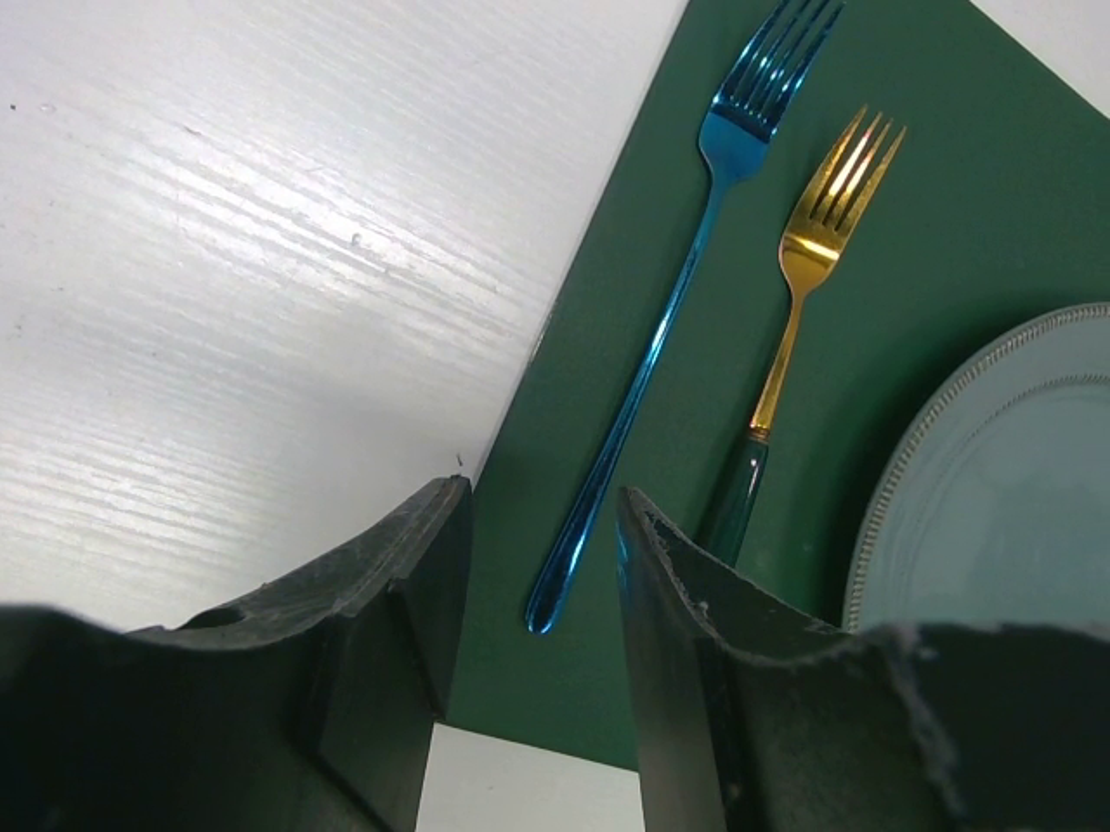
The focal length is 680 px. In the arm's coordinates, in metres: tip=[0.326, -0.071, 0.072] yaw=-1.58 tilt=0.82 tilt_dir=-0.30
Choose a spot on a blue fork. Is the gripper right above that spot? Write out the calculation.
Blue fork: pixel (765, 78)
Where the gripper would land: (489, 453)
Error right in the image ≈ 0.087 m
Error up in the image ≈ 0.118 m
Image right, in the arm's axes = (cos(yaw), sin(yaw)) = (cos(-1.58), sin(-1.58)) = (-0.009, -1.000)
Image up, in the arm's axes = (-sin(yaw), cos(yaw)) = (1.000, -0.009)
Move = error right × image right + error up × image up = 0.087 × (-0.009, -1.000) + 0.118 × (1.000, -0.009) = (0.117, -0.088) m
Target = tip + move = (0.326, -0.071) + (0.117, -0.088) = (0.443, -0.159) m
Distance to move = √(0.117² + (-0.088)²) = 0.146 m
Lined up (within 0.02 m)? 0.146 ≥ 0.02, so no
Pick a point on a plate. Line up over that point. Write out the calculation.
Plate: pixel (989, 515)
Where the gripper would land: (489, 453)
Error right in the image ≈ 0.196 m
Error up in the image ≈ -0.031 m
Image right, in the arm's axes = (cos(yaw), sin(yaw)) = (cos(-1.58), sin(-1.58)) = (-0.009, -1.000)
Image up, in the arm's axes = (-sin(yaw), cos(yaw)) = (1.000, -0.009)
Move = error right × image right + error up × image up = 0.196 × (-0.009, -1.000) + (-0.031) × (1.000, -0.009) = (-0.033, -0.196) m
Target = tip + move = (0.326, -0.071) + (-0.033, -0.196) = (0.293, -0.267) m
Distance to move = √((-0.033)² + (-0.196)²) = 0.199 m
Lined up before the move (within 0.02 m)? 0.199 ≥ 0.02, so no
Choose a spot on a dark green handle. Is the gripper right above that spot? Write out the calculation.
Dark green handle: pixel (725, 527)
Where the gripper would land: (489, 453)
Error right in the image ≈ 0.079 m
Error up in the image ≈ -0.027 m
Image right, in the arm's axes = (cos(yaw), sin(yaw)) = (cos(-1.58), sin(-1.58)) = (-0.009, -1.000)
Image up, in the arm's axes = (-sin(yaw), cos(yaw)) = (1.000, -0.009)
Move = error right × image right + error up × image up = 0.079 × (-0.009, -1.000) + (-0.027) × (1.000, -0.009) = (-0.028, -0.079) m
Target = tip + move = (0.326, -0.071) + (-0.028, -0.079) = (0.298, -0.150) m
Distance to move = √((-0.028)² + (-0.079)²) = 0.084 m
Lined up (within 0.02 m)? 0.084 ≥ 0.02, so no
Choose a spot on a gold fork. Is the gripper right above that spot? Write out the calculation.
Gold fork: pixel (826, 215)
Where the gripper would land: (489, 453)
Error right in the image ≈ 0.113 m
Error up in the image ≈ 0.078 m
Image right, in the arm's axes = (cos(yaw), sin(yaw)) = (cos(-1.58), sin(-1.58)) = (-0.009, -1.000)
Image up, in the arm's axes = (-sin(yaw), cos(yaw)) = (1.000, -0.009)
Move = error right × image right + error up × image up = 0.113 × (-0.009, -1.000) + 0.078 × (1.000, -0.009) = (0.077, -0.114) m
Target = tip + move = (0.326, -0.071) + (0.077, -0.114) = (0.403, -0.185) m
Distance to move = √(0.077² + (-0.114)²) = 0.138 m
Lined up (within 0.02 m)? 0.138 ≥ 0.02, so no
